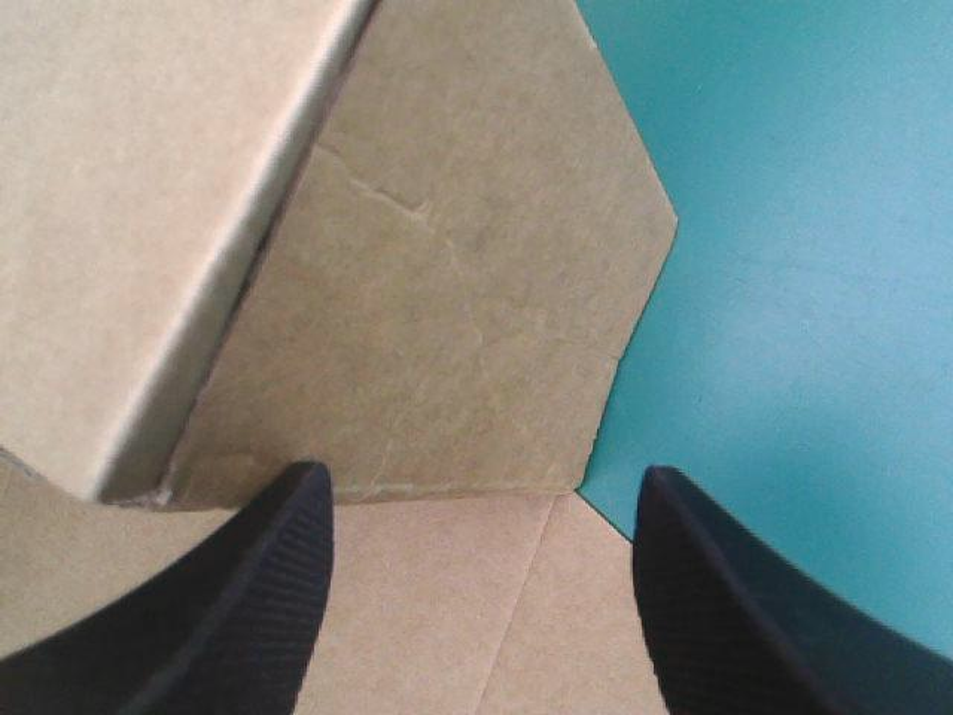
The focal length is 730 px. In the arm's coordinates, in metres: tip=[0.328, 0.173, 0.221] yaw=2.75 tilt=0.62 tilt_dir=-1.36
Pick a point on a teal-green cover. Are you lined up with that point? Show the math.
Teal-green cover: pixel (785, 371)
Spot straight below the gripper: (631, 471)
Offset right in the image: about 0.050 m
Offset up in the image: about 0.035 m
Image right, in the arm's axes = (cos(yaw), sin(yaw)) = (cos(2.75), sin(2.75)) = (-0.924, 0.382)
Image up, in the arm's axes = (-sin(yaw), cos(yaw)) = (-0.382, -0.924)
Move = offset right * image right + offset up * image up = 0.050 * (-0.924, 0.382) + 0.035 * (-0.382, -0.924) = (-0.060, -0.013) m
New position = tip + move = (0.328, 0.173) + (-0.060, -0.013) = (0.268, 0.160) m
Distance to move = sqrt((-0.060)^2 + (-0.013)^2) = 0.061 m
Lined up (within 0.02 m)? 0.061 >= 0.02, so no
